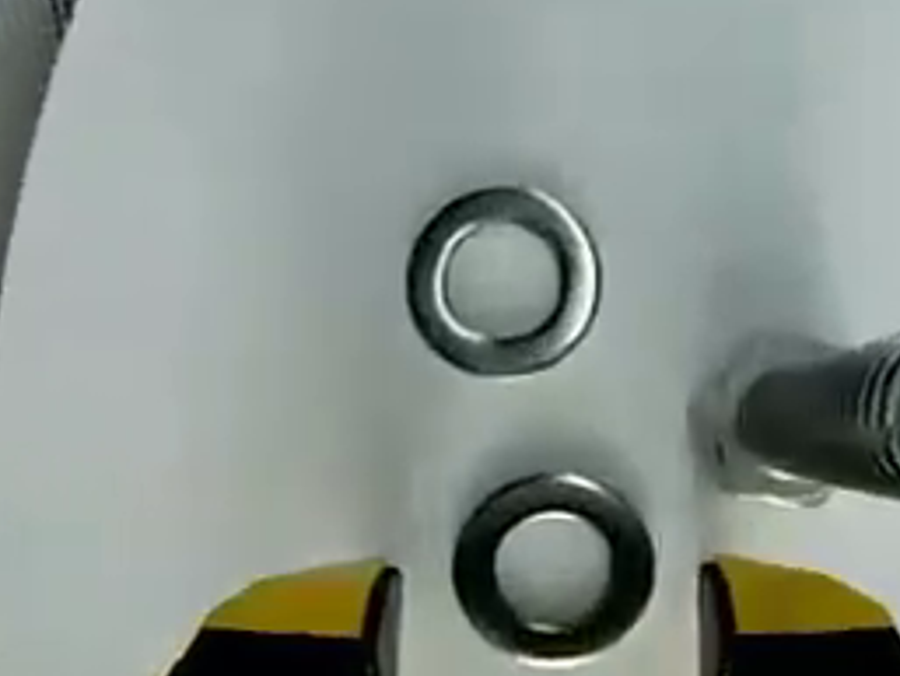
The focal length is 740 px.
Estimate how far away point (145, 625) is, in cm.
12.8
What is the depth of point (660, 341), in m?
0.137
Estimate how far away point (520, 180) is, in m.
0.146
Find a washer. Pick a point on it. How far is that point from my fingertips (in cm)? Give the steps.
Where the fingertips would meet: at (575, 539), depth ≈ 12.8 cm
Washer: at (506, 204), depth ≈ 14.3 cm
Forward = object depth − fingertip depth = 14.3 − 12.8 = 1.5 cm
Right of the fingertips ≈ -1.3 cm
Down from the fingertips ≈ -6.2 cm
Straight-line distance = √(forward² + right² + down²) = √(1.5² + (-1.3)² + (-6.2)²) = 6.5 cm
